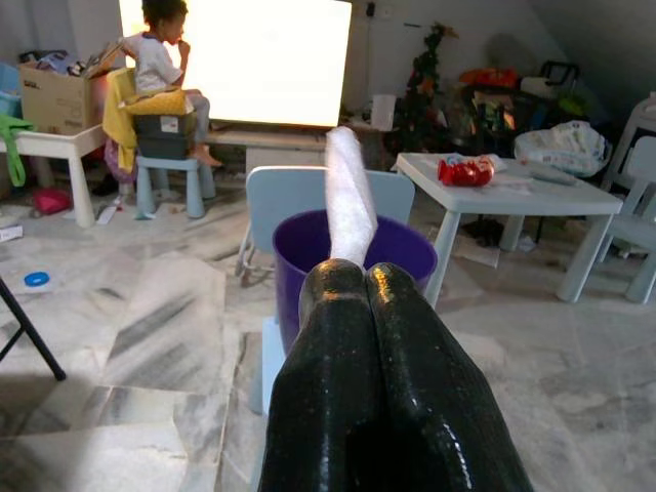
The picture puts the point at (x=385, y=322) at a depth of 7.1 centimetres.
The point at (x=224, y=463) sits 95.4 centimetres from the camera.
The point at (x=127, y=92) sits 175.8 centimetres from the camera.
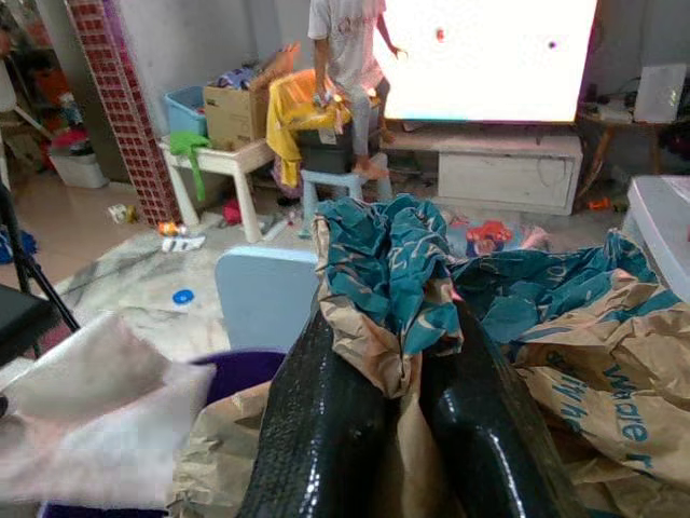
The picture puts the crumpled brown-and-teal paper wrapper near (x=392, y=266) at a depth of 7.9 centimetres.
The point at (x=645, y=500) sits 7.7 centimetres from the camera.
The point at (x=532, y=290) sits 11.1 centimetres from the camera.
